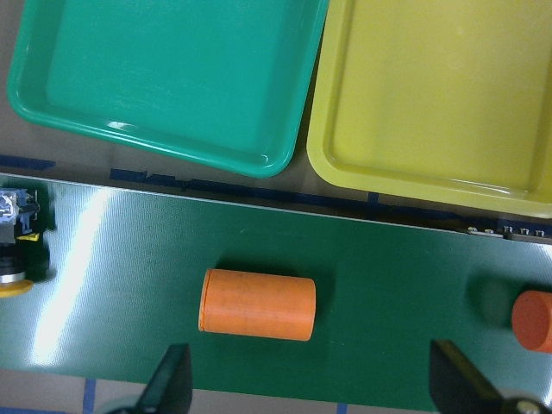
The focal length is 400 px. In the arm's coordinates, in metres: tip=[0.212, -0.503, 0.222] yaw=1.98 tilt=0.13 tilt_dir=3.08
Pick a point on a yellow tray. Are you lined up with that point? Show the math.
Yellow tray: at (345, 168)
Where the gripper would land: (284, 288)
Gap right in the image ≈ 0.062 m
Gap up in the image ≈ 0.093 m
Image right, in the arm's axes = (cos(yaw), sin(yaw)) = (cos(1.98), sin(1.98)) = (-0.398, 0.917)
Image up, in the arm's axes = (-sin(yaw), cos(yaw)) = (-0.917, -0.398)
Move = gap right * image right + gap up * image up = 0.062 * (-0.398, 0.917) + 0.093 * (-0.917, -0.398) = (-0.110, 0.020) m
New position = tip + move = (0.212, -0.503) + (-0.110, 0.020) = (0.102, -0.483) m
Length of the move = sqrt((-0.110)^2 + 0.020^2) = 0.112 m
Lined up (within 0.02 m)? 0.112 >= 0.02, so no
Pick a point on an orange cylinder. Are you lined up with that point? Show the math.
Orange cylinder: at (257, 304)
Where the gripper would land: (284, 288)
Gap right in the image ≈ -0.020 m
Gap up in the image ≈ -0.010 m
Image right, in the arm's axes = (cos(yaw), sin(yaw)) = (cos(1.98), sin(1.98)) = (-0.398, 0.917)
Image up, in the arm's axes = (-sin(yaw), cos(yaw)) = (-0.917, -0.398)
Move = gap right * image right + gap up * image up = -0.020 * (-0.398, 0.917) + (-0.010) * (-0.917, -0.398) = (0.017, -0.014) m
New position = tip + move = (0.212, -0.503) + (0.017, -0.014) = (0.229, -0.517) m
Length of the move = sqrt(0.017^2 + (-0.014)^2) = 0.022 m
Lined up (within 0.02 m)? 0.022 >= 0.02, so no
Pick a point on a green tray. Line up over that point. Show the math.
Green tray: at (60, 113)
Where the gripper would land: (284, 288)
Gap right in the image ≈ -0.188 m
Gap up in the image ≈ 0.145 m
Image right, in the arm's axes = (cos(yaw), sin(yaw)) = (cos(1.98), sin(1.98)) = (-0.398, 0.917)
Image up, in the arm's axes = (-sin(yaw), cos(yaw)) = (-0.917, -0.398)
Move = gap right * image right + gap up * image up = -0.188 * (-0.398, 0.917) + 0.145 * (-0.917, -0.398) = (-0.058, -0.230) m
New position = tip + move = (0.212, -0.503) + (-0.058, -0.230) = (0.154, -0.733) m
Length of the move = sqrt((-0.058)^2 + (-0.230)^2) = 0.237 m
Lined up already (within 0.02 m)? 0.237 >= 0.02, so no
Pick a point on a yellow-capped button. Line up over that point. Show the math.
Yellow-capped button: at (17, 250)
Where the gripper would land: (284, 288)
Gap right in the image ≈ -0.195 m
Gap up in the image ≈ 0.030 m
Image right, in the arm's axes = (cos(yaw), sin(yaw)) = (cos(1.98), sin(1.98)) = (-0.398, 0.917)
Image up, in the arm's axes = (-sin(yaw), cos(yaw)) = (-0.917, -0.398)
Move = gap right * image right + gap up * image up = -0.195 * (-0.398, 0.917) + 0.030 * (-0.917, -0.398) = (0.050, -0.191) m
New position = tip + move = (0.212, -0.503) + (0.050, -0.191) = (0.262, -0.694) m
Length of the move = sqrt(0.050^2 + (-0.191)^2) = 0.197 m
Lined up already (within 0.02 m)? 0.197 >= 0.02, so no
